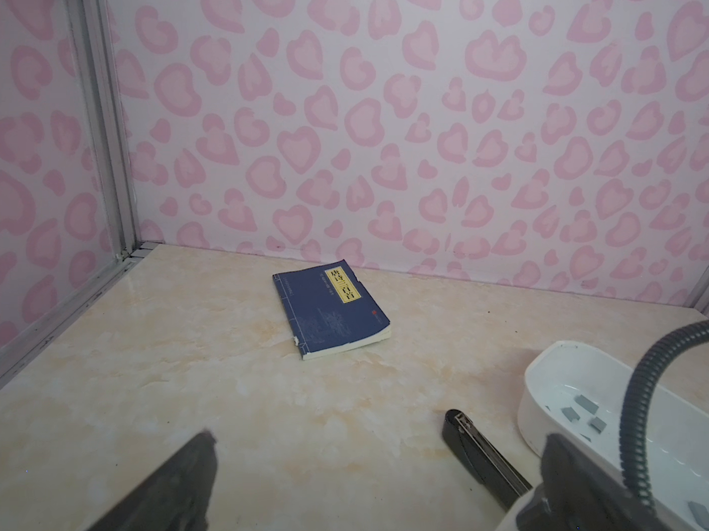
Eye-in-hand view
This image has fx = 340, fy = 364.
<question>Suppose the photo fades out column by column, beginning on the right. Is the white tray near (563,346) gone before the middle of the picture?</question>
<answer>Yes.</answer>
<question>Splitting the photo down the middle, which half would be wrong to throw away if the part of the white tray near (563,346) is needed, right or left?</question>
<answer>Right.</answer>
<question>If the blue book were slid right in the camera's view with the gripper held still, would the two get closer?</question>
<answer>Yes.</answer>
